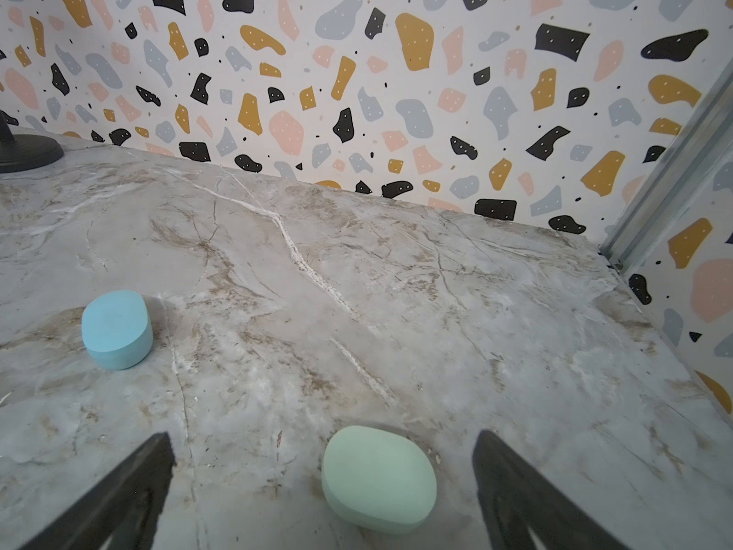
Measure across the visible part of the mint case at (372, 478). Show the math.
Actual span ≈ 6.0 cm
Opposite edges: (322, 463), (437, 497)
Span in pixels = √((437 - 322)² + (497 - 463)²) = 120 px
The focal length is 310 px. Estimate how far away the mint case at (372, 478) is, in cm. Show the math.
Depth = focal length · actual span / span in pixels = 310 · 6.0 / 120 = 15.5 cm
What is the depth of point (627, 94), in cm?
35.0
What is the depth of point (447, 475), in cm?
18.5
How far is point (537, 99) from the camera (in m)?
0.374
